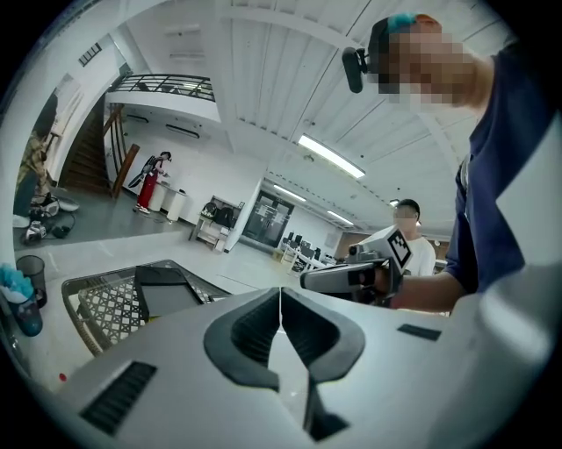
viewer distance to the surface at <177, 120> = 263.4 cm.
